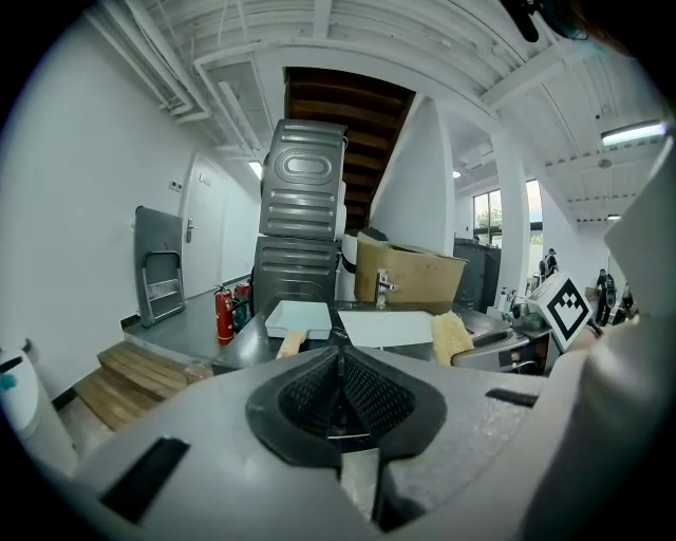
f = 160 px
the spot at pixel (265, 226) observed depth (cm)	91.0
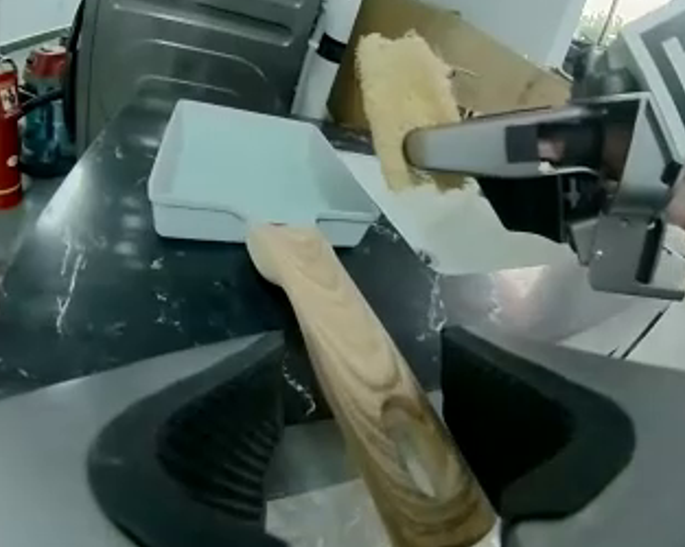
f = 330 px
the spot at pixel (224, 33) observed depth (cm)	57.7
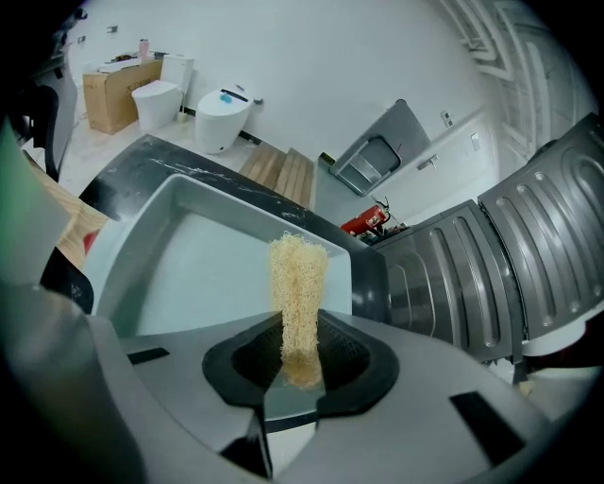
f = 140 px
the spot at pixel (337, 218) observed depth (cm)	137.4
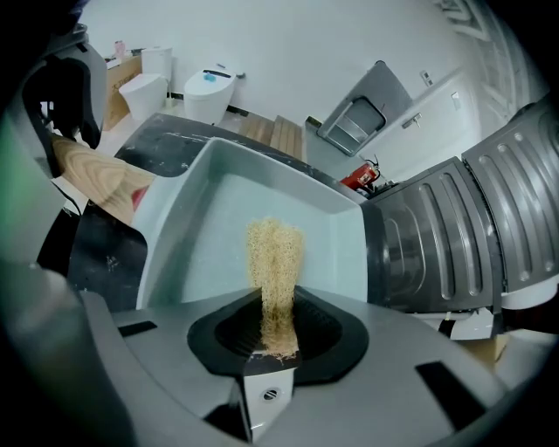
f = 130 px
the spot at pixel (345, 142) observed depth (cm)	146.9
